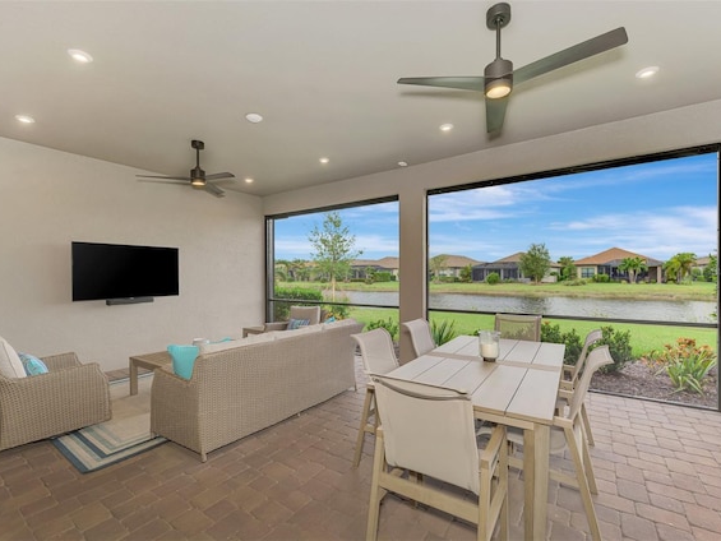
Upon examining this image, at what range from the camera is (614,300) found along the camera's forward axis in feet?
13.4

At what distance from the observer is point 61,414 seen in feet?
9.11

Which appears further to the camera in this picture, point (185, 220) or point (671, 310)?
point (185, 220)

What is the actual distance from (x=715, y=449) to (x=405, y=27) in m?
3.98

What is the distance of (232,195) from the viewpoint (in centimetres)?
644

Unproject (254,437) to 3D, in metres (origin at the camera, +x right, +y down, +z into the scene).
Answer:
(-0.94, 1.47, 2.94)

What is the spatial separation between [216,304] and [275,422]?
367cm

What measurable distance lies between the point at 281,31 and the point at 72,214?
413 cm

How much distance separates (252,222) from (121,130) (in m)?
3.25

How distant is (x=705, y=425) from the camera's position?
322 cm

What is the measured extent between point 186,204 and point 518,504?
592 cm

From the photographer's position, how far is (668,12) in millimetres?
2122

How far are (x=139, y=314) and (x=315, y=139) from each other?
12.5 ft

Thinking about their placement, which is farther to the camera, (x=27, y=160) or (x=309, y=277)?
(x=309, y=277)

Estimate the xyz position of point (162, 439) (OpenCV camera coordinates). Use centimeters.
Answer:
(-173, 147, 287)

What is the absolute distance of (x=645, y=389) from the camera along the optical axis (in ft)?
13.1

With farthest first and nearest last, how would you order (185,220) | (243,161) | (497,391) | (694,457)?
(185,220), (243,161), (694,457), (497,391)

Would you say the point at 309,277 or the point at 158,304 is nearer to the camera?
the point at 158,304

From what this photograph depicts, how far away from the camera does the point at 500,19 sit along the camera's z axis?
82.0 inches

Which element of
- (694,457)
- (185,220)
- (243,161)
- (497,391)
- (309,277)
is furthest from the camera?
(309,277)

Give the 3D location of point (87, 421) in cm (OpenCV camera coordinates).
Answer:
(-246, 136, 294)

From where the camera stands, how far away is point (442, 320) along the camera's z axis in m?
5.23

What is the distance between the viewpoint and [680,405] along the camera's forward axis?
3683 mm
